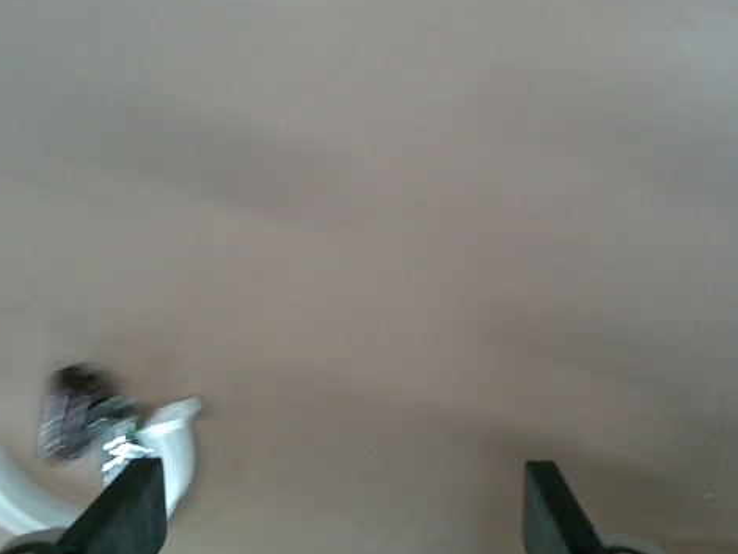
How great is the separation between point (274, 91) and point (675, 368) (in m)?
0.264

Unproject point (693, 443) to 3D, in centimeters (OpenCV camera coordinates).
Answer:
(19.0, 9.7, 35.2)

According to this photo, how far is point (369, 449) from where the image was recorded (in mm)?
391

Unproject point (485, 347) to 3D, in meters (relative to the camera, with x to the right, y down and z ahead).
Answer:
(0.067, 0.040, 0.348)

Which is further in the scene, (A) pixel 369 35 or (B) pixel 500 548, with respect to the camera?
(B) pixel 500 548

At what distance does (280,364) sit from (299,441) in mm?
58

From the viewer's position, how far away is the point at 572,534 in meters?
0.115

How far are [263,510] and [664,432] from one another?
0.268 metres

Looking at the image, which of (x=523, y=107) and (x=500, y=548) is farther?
(x=500, y=548)

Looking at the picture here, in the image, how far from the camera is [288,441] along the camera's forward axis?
399 mm

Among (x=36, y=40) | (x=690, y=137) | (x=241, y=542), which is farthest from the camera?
(x=241, y=542)

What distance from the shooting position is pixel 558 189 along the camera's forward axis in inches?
12.00

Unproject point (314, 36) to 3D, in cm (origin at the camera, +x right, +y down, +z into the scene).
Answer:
(-2.6, -11.7, 29.4)

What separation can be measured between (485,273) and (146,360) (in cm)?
22.1

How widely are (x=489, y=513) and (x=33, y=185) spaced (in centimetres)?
34.5

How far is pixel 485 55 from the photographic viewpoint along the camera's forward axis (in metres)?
0.285

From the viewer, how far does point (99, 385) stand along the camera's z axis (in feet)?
1.303

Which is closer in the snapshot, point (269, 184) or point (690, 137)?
point (690, 137)

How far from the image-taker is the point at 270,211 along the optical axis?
0.335 metres

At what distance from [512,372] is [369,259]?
0.106 meters

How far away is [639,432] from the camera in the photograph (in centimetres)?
35.5

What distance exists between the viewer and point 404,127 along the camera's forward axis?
305mm

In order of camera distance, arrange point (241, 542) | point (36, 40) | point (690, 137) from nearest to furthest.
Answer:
1. point (690, 137)
2. point (36, 40)
3. point (241, 542)
